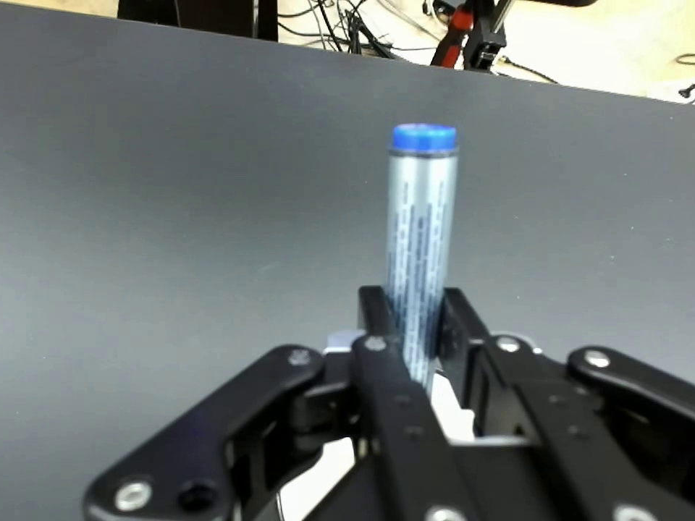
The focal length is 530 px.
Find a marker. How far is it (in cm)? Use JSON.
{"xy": [418, 218], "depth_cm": 15.2}
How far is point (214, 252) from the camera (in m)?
0.32
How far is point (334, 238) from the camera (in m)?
0.34
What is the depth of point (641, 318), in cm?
33.8
